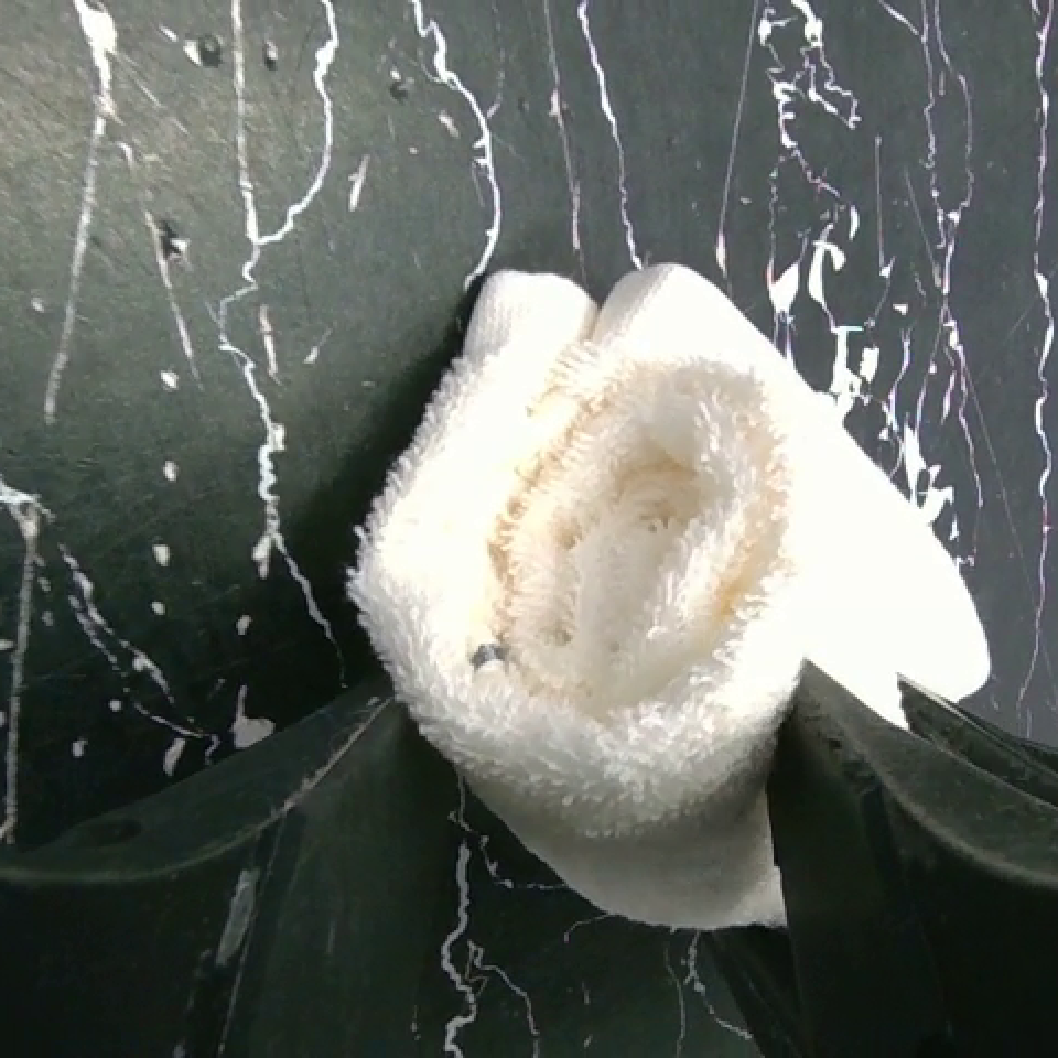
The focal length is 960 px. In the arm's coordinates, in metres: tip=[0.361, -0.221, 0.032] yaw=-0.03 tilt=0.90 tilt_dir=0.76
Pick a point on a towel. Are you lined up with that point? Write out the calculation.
Towel: pixel (642, 538)
Spot straight below the gripper: (533, 626)
Error right in the image ≈ -0.007 m (as if seen from straight overhead; perspective puts the point's pixel right of the landing spot)
Error up in the image ≈ 0.025 m
Image right, in the arm's axes = (cos(yaw), sin(yaw)) = (cos(-0.03), sin(-0.03)) = (1.000, -0.030)
Image up, in the arm's axes = (-sin(yaw), cos(yaw)) = (0.030, 1.000)
Move = error right * image right + error up * image up = -0.007 * (1.000, -0.030) + 0.025 * (0.030, 1.000) = (-0.006, 0.025) m
Target = tip + move = (0.361, -0.221) + (-0.006, 0.025) = (0.355, -0.196) m
Distance to move = sqrt((-0.006)^2 + 0.025^2) = 0.026 m
Lined up (within 0.02 m)? 0.026 >= 0.02, so no
